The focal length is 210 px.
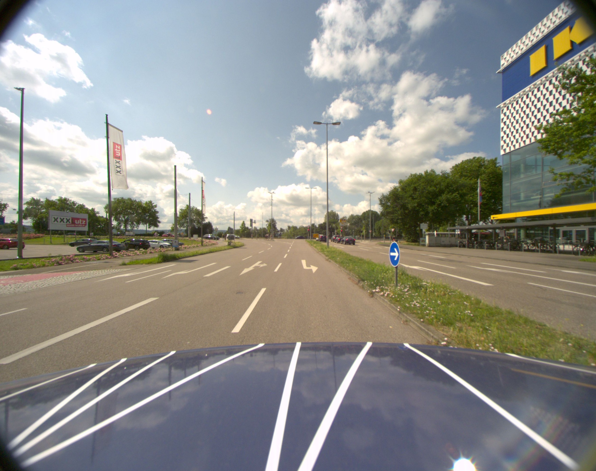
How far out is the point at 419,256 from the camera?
17161 mm

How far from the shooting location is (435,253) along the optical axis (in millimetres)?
20507

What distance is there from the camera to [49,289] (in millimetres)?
8245

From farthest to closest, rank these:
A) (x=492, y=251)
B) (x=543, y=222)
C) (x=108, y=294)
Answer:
1. (x=492, y=251)
2. (x=543, y=222)
3. (x=108, y=294)

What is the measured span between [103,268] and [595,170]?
30646mm

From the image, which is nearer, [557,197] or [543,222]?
[557,197]

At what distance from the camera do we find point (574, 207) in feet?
86.8

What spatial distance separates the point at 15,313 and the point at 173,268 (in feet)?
25.0

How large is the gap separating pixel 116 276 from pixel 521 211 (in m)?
49.4

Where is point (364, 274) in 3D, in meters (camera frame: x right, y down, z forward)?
(2.11, 1.18, 6.76)

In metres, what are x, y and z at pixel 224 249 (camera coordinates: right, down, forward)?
(-9.52, 1.47, 26.76)

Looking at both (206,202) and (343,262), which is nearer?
(343,262)

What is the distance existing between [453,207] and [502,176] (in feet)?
113

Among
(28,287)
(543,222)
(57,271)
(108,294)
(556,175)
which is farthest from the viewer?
(543,222)

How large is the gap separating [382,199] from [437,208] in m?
10.3

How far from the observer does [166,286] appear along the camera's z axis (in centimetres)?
772

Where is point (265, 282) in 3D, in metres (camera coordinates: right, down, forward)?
(-1.25, 1.65, 7.70)

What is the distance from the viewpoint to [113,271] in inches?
468

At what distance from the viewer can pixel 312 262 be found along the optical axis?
13.1 m

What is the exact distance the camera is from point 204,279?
8.75m

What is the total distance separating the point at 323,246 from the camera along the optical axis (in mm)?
24369

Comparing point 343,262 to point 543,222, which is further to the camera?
point 543,222

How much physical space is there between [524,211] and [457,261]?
30514mm
